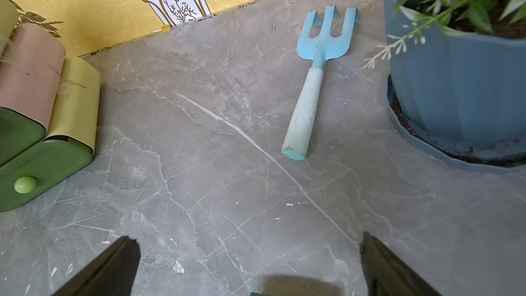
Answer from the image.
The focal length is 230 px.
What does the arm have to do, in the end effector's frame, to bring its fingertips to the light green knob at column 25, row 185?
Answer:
left 333 mm, then down 154 mm, then forward 204 mm
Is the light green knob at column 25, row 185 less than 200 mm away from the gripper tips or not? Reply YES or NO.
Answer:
NO
